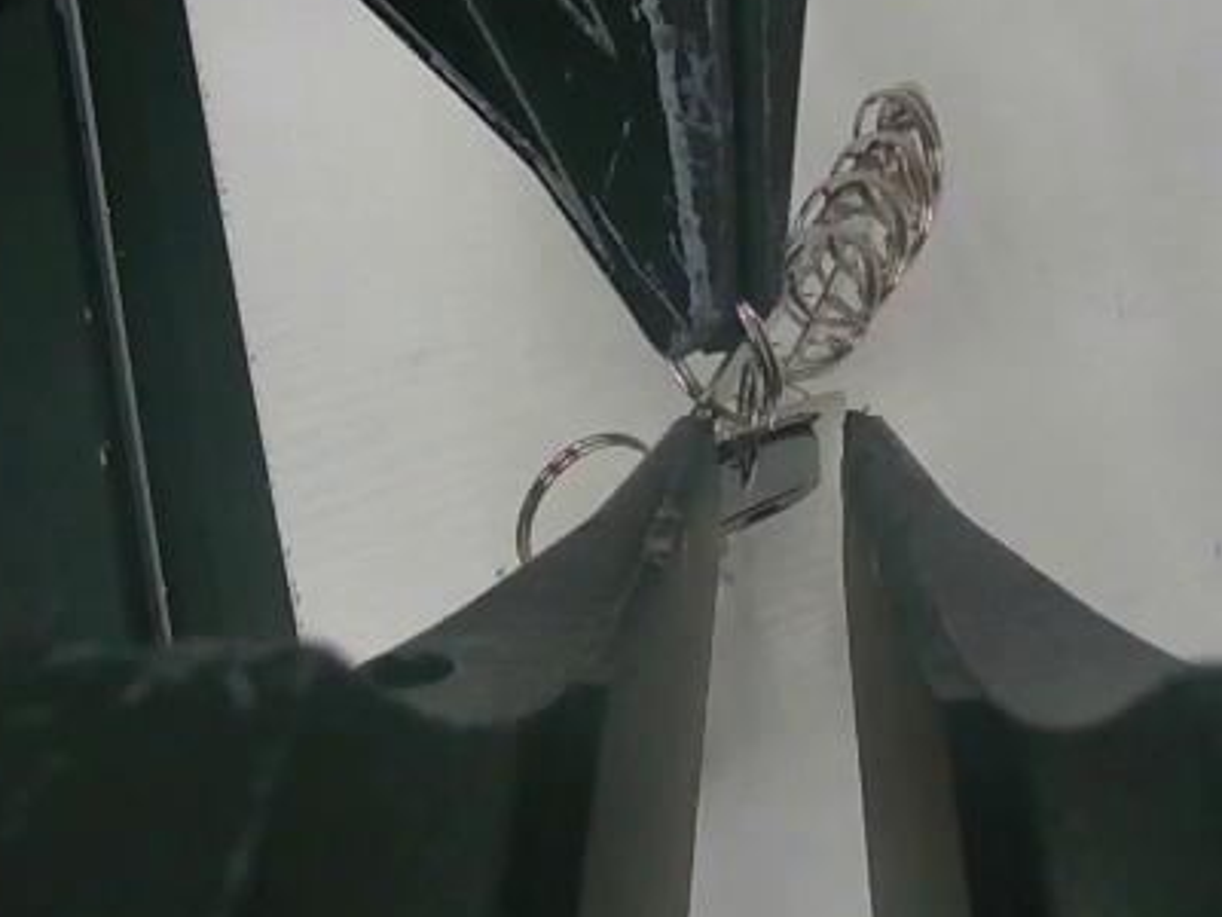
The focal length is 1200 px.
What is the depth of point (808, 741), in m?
0.282
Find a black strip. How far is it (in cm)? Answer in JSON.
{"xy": [178, 291], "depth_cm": 31.8}
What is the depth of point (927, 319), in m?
0.317
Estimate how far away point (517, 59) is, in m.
0.138
